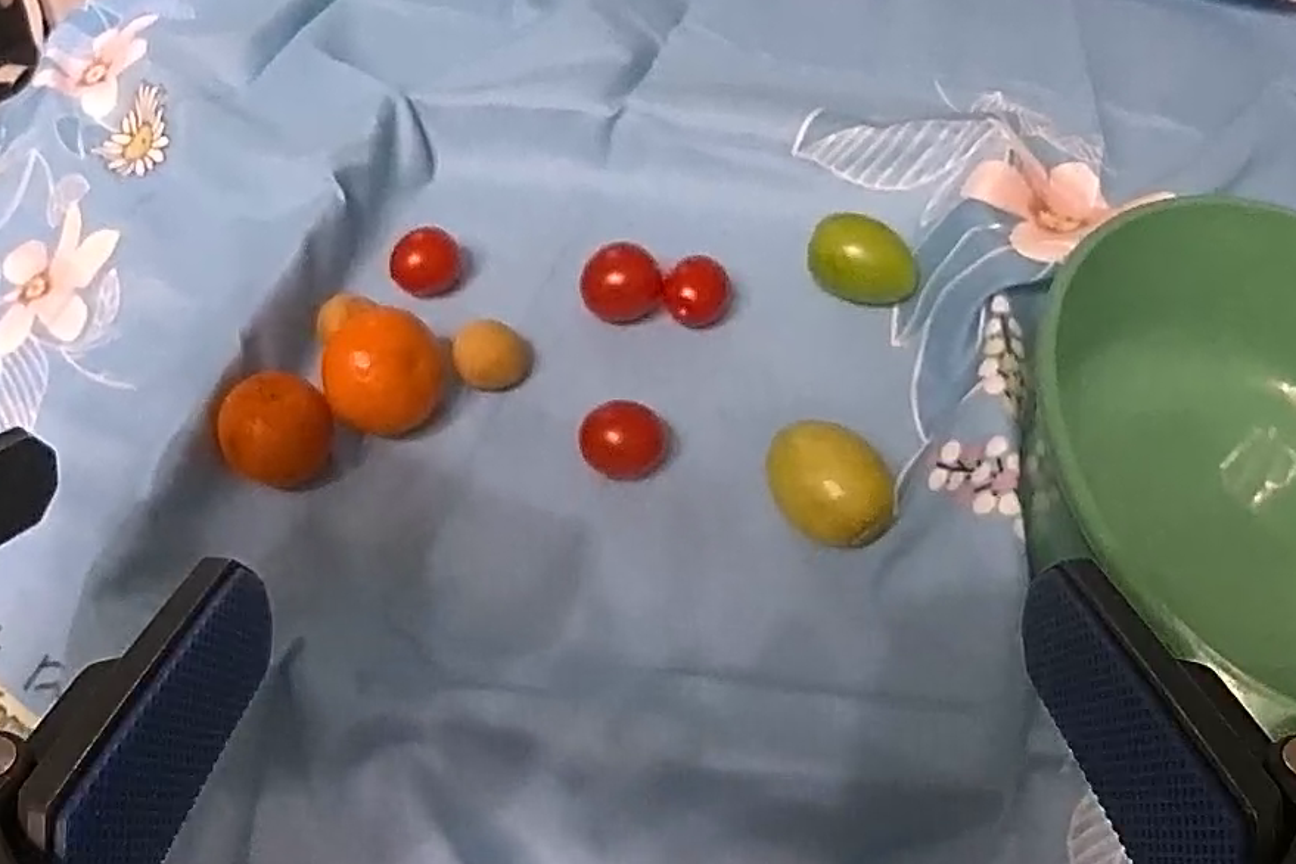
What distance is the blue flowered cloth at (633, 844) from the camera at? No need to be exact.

That's 22 cm.

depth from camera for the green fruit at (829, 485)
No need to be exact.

That's 28 cm.

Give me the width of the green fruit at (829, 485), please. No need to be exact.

Around 5 cm, I'd say.

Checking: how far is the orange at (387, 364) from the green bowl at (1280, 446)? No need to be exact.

Estimated: 34 cm.

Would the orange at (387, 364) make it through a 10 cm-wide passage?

yep

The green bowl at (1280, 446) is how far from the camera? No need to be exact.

The camera is 29 cm from the green bowl at (1280, 446).

